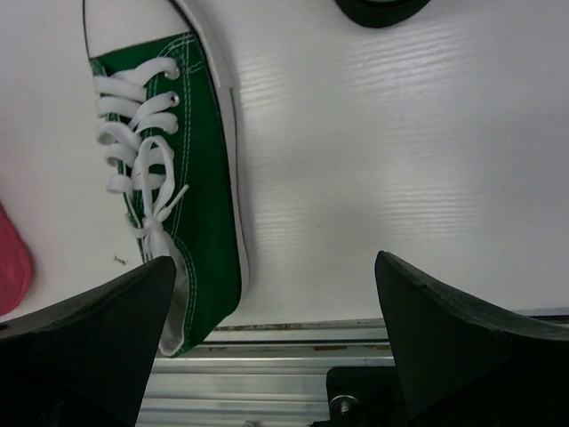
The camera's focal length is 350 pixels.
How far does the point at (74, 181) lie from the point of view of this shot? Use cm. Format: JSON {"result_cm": 29.8}
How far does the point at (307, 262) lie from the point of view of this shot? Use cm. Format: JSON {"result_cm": 28.4}
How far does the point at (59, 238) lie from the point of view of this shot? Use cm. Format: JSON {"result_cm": 31.7}
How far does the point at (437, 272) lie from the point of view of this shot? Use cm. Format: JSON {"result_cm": 26.9}
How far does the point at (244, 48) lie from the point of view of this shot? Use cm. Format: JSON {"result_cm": 24.7}
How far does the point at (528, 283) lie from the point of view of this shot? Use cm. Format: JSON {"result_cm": 26.0}
